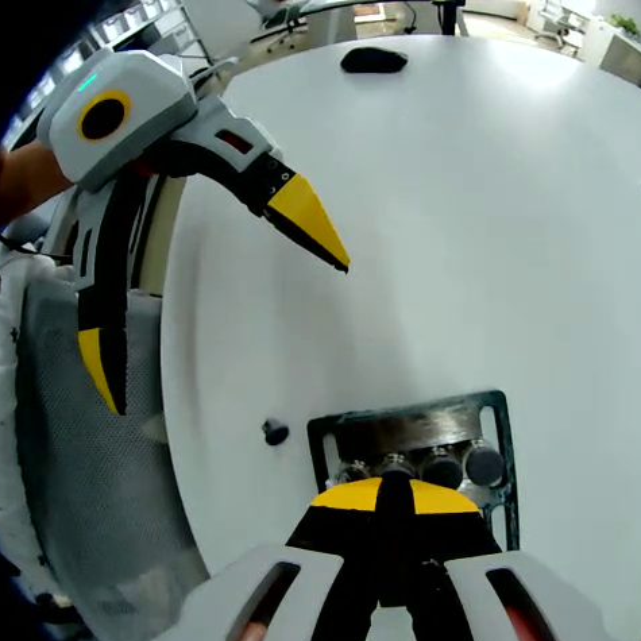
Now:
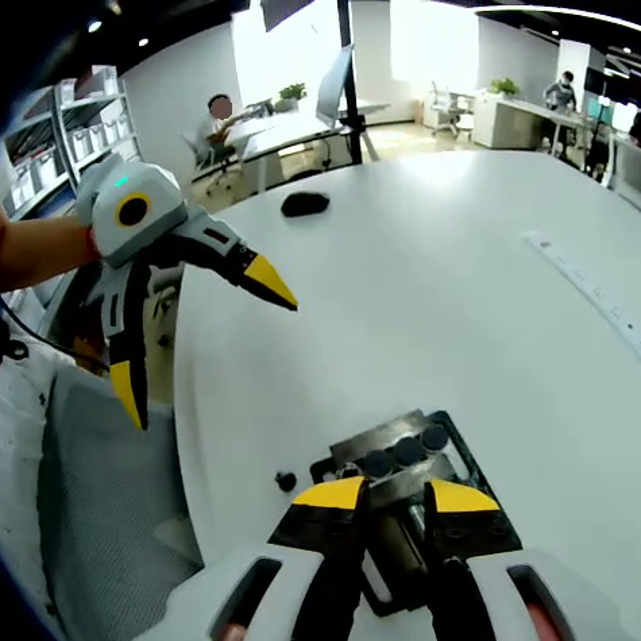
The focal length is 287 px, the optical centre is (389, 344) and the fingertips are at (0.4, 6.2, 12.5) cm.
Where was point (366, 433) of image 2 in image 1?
[394, 419]
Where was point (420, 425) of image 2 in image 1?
[469, 427]
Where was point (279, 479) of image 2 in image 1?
[268, 430]
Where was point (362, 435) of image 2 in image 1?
[388, 419]
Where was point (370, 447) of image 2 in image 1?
[396, 443]
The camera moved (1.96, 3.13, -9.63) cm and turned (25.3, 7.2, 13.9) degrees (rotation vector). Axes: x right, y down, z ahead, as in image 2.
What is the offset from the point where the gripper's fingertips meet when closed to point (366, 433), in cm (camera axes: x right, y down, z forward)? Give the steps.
Same point in image 1: (394, 419)
Lens distortion: small
Without the rotation = (394, 419) rotated by (-25.3, -7.2, -13.9) degrees = (395, 583)
Disparity in y = 583 - 433 = 150 px
Pixels from centre = 583 - 344 = 239 px
Depth = (focal length * move down - pixels from centre * move ahead) / disparity = (287 * 3.13 - 239 * (-9.63)) / 150 = (898.31 - (-2301.57)) / 150 = 3199.88 / 150 = 21.3 cm
Right of the camera: about -1.8 cm
Down from the camera: about 6.8 cm
From the fingertips = (right, down, depth) - fingertips = (-1.8, 6.8, 21.3) - (0.4, 6.2, 12.5) = (-2.2, 0.6, 8.8) cm
Between the fingers? no
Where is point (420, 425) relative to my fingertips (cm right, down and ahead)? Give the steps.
Same point in image 1: (469, 427)
Lens distortion: small
Without the rotation = (469, 427) rotated by (-25.3, -7.2, -13.9) degrees = (485, 564)
Disparity in y = 564 - 425 = 139 px
Pixels from centre = 564 - 344 = 220 px
Depth = (focal length * move down - pixels from centre * move ahead) / disparity = (287 * 3.13 - 220 * (-9.63)) / 139 = (898.31 - (-2118.6)) / 139 = 3016.91 / 139 = 21.7 cm
Right of the camera: about 2.4 cm
Down from the camera: about 6.3 cm
From the fingertips = (right, down, depth) - fingertips = (2.4, 6.3, 21.7) - (0.4, 6.2, 12.5) = (2.0, 0.1, 9.2) cm
Between the fingers? no
